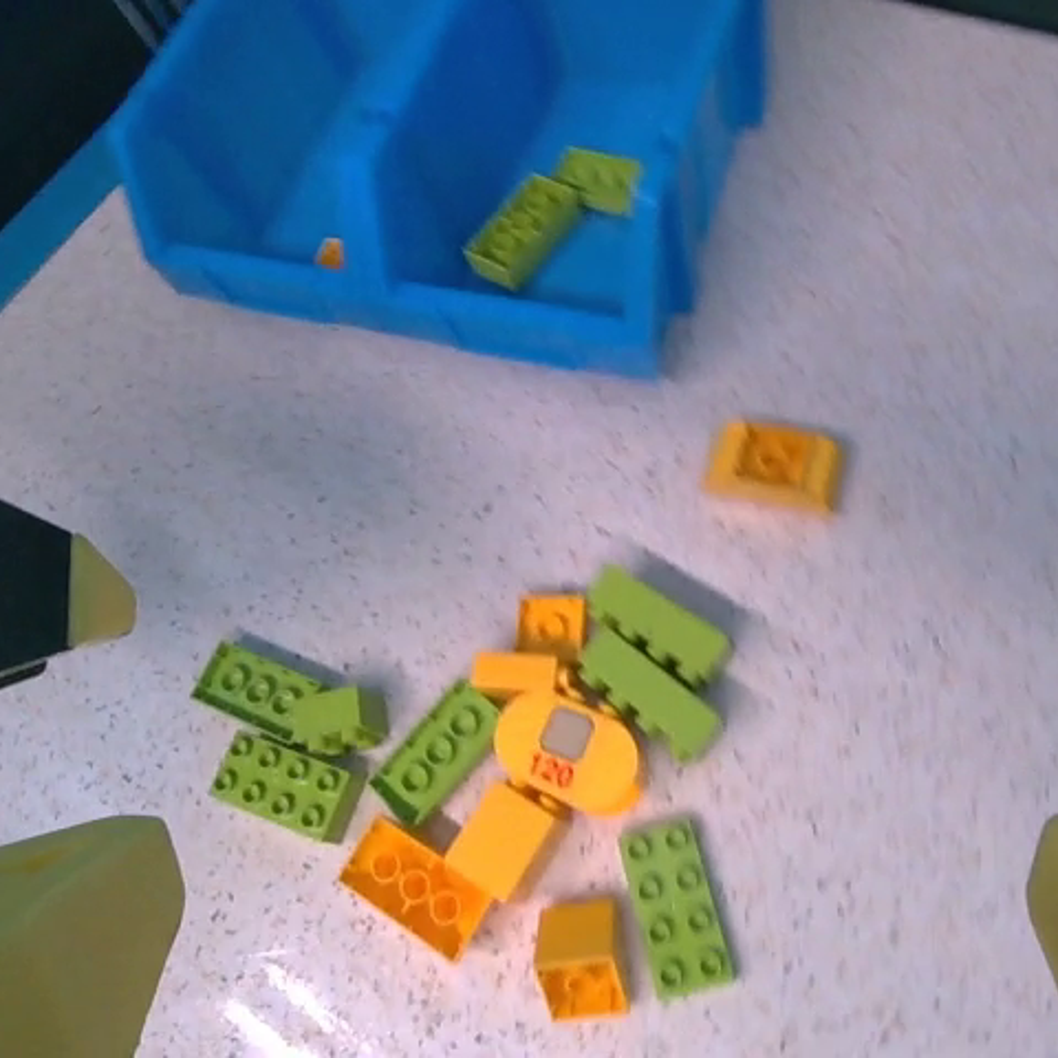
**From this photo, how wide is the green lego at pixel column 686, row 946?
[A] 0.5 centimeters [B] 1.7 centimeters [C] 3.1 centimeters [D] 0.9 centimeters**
[C]

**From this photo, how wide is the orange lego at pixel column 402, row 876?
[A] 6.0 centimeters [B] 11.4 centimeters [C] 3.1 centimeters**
[C]

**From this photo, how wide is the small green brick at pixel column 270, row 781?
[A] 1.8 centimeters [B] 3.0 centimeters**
[B]

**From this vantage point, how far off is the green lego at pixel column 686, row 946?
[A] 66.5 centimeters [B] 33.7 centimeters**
[B]

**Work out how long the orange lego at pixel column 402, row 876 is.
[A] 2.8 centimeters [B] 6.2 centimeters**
[B]

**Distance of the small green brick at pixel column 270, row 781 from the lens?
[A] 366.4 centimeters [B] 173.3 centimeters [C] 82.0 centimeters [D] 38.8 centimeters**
[D]

